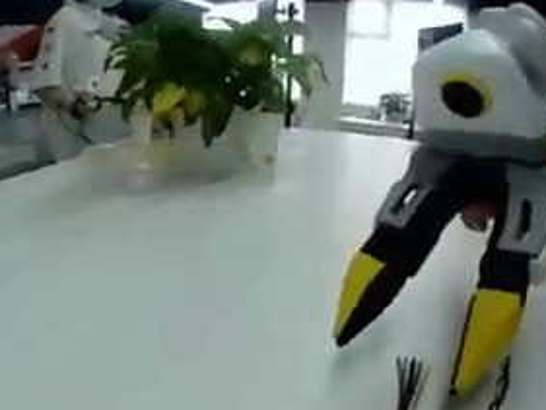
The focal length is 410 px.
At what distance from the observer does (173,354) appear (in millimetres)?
222

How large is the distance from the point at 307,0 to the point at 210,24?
5.534 m

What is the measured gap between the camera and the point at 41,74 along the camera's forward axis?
4.235ft

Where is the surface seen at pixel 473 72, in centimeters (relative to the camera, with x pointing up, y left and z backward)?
(7.0, -9.2, -17.5)

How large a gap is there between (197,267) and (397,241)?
191 millimetres

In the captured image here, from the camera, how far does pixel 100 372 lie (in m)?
0.205

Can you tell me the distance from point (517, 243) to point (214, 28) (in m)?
0.613

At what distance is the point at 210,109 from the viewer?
633 millimetres

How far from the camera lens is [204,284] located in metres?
0.315

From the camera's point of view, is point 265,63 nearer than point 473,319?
No

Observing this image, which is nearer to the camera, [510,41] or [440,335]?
[510,41]

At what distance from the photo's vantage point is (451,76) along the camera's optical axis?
0.183m

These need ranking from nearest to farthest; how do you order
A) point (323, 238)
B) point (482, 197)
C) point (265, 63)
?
point (482, 197) < point (323, 238) < point (265, 63)

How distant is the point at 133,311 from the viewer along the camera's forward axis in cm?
27.2

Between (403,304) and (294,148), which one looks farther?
(294,148)

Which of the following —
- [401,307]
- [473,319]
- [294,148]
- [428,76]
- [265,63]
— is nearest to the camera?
[473,319]

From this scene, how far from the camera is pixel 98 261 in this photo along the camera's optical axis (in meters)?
0.365

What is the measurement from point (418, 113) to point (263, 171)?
0.515 meters

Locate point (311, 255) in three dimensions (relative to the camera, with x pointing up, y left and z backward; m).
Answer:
(-0.046, -0.035, -0.374)

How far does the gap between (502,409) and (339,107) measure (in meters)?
5.621

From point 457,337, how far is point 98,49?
5.072 ft

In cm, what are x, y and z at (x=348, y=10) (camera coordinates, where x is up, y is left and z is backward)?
(281.2, -96.6, -528.7)

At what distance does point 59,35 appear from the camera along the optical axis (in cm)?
129.5
